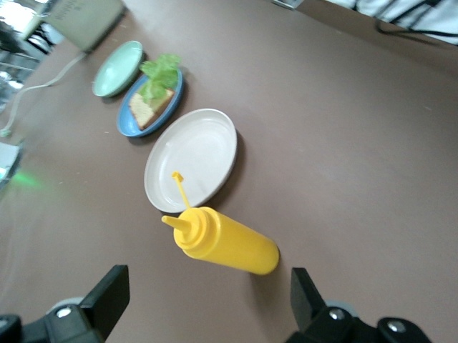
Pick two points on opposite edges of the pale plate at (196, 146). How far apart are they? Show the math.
Physical size ≈ 19.4 cm
Opposite edges: (150, 201), (230, 121)
Size in pixels = √((230 − 150)² + (201 − 121)²) = 113 px
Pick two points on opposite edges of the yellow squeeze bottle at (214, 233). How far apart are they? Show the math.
Physical size ≈ 4.7 cm
Opposite edges: (196, 259), (226, 216)
Size in pixels = √((226 − 196)² + (259 − 216)²) = 52 px
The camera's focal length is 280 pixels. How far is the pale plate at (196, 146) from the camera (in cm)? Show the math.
Distance = focal length × physical size ÷ size in pixels = 280 × 19.4 ÷ 113 = 48.1 cm
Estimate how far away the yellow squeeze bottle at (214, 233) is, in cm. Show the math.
Distance = focal length × physical size ÷ size in pixels = 280 × 4.7 ÷ 52 = 25.3 cm
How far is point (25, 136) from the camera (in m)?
1.056
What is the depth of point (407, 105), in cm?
33.7
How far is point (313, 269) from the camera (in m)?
0.318
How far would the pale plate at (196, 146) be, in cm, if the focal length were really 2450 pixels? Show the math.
Distance = focal length × physical size ÷ size in pixels = 2450 × 19.4 ÷ 113 = 420.6 cm
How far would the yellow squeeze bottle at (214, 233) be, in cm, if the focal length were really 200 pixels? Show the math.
Distance = focal length × physical size ÷ size in pixels = 200 × 4.7 ÷ 52 = 18.1 cm
